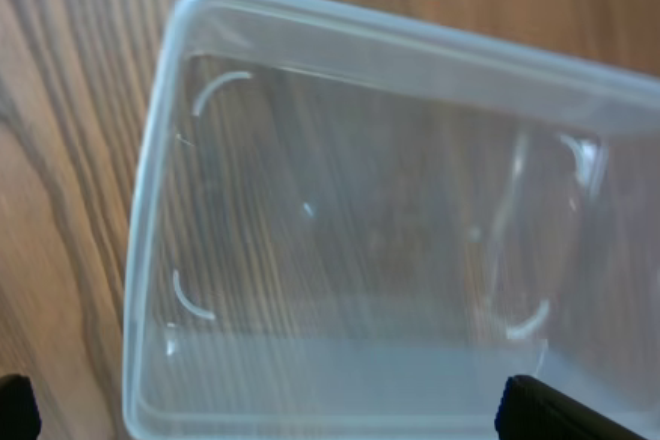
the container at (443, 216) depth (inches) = 12.6
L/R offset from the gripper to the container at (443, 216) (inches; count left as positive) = -4.5
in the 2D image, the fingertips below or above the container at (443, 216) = below
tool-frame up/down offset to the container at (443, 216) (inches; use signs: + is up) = -2.5
